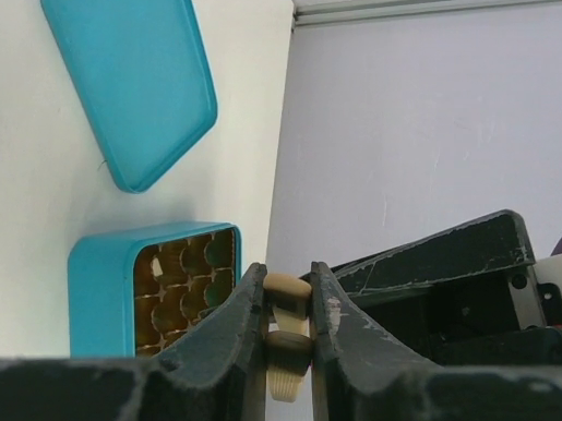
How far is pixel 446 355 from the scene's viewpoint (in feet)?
0.588

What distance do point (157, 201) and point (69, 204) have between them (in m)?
0.112

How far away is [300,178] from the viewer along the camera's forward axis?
837 mm

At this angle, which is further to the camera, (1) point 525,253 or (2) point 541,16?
(2) point 541,16

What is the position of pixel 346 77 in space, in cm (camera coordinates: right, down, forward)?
(11.7, -23.7, 84.2)

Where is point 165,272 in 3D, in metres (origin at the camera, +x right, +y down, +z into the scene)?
(-0.103, 0.055, 0.426)

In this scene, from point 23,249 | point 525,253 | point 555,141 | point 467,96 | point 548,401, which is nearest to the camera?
point 548,401

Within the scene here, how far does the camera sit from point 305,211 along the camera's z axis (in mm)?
822

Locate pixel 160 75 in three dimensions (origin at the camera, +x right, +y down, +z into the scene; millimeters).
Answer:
(-116, -130, 460)

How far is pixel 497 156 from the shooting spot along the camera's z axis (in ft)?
2.375

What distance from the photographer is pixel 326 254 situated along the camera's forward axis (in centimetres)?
79.3

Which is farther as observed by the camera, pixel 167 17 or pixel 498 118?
pixel 498 118

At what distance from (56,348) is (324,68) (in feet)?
2.198

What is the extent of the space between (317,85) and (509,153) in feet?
1.146

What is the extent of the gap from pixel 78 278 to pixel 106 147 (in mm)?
107

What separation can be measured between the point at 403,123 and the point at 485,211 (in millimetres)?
197

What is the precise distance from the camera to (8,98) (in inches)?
12.34

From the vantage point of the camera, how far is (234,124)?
24.26 inches

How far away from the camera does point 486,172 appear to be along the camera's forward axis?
2.380ft

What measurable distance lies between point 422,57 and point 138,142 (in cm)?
55.7

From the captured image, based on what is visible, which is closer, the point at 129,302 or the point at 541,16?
the point at 129,302

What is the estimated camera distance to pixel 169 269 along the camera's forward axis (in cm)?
43.0

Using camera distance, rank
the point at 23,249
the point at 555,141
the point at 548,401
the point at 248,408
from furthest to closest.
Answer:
the point at 555,141
the point at 23,249
the point at 248,408
the point at 548,401
